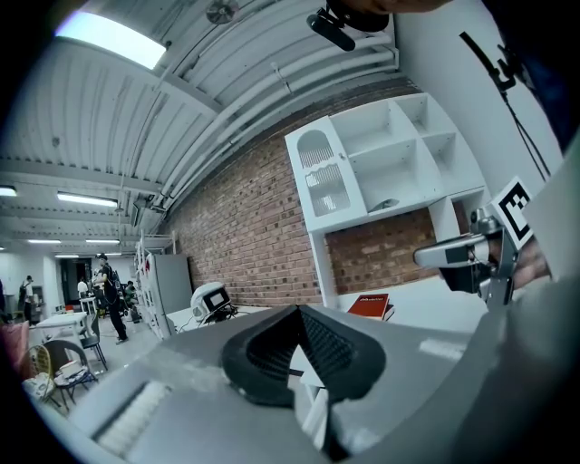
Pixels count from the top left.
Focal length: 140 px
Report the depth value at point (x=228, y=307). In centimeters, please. 111.6
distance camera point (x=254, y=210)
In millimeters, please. 1237
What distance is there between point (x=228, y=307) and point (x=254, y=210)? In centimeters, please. 94.5
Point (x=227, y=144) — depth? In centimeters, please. 127.0
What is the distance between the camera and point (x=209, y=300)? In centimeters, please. 92.5
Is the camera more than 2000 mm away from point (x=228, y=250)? No
